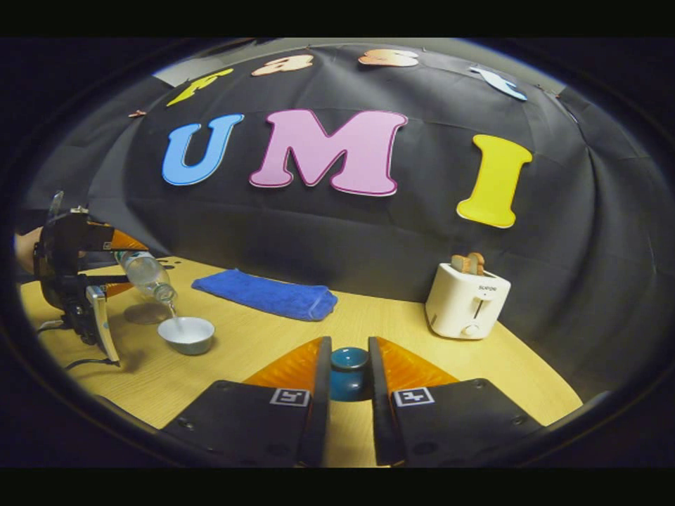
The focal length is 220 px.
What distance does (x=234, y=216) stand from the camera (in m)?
0.54

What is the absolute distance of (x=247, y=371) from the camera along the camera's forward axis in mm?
212

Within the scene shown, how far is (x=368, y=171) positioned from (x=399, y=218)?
0.14m

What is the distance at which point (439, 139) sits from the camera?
389 mm

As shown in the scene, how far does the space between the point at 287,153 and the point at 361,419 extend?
23.17 inches

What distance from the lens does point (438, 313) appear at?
0.36 metres

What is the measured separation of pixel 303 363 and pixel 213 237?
62.5 centimetres

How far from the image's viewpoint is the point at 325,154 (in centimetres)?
44.9

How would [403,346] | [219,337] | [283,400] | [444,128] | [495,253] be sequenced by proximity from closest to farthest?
1. [283,400]
2. [219,337]
3. [403,346]
4. [444,128]
5. [495,253]

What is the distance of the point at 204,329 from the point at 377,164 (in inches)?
19.56

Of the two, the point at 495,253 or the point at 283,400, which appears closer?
the point at 283,400

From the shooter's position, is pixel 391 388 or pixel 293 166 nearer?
pixel 391 388

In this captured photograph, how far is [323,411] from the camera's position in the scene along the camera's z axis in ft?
0.18

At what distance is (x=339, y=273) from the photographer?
546mm

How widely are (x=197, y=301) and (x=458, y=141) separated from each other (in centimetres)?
73.1

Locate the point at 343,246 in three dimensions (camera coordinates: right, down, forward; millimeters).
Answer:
(14, -19, 520)

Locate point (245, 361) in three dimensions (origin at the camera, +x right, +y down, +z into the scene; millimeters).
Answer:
(-129, 163, 230)

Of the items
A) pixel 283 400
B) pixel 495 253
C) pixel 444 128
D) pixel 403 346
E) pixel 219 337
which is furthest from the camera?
pixel 495 253

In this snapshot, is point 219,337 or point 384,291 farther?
point 384,291

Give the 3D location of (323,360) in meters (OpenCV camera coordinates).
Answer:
(-0.008, 0.066, 0.103)

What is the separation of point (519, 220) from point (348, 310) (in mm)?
527

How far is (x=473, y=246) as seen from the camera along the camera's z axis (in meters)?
0.45

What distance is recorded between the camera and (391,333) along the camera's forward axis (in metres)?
0.36
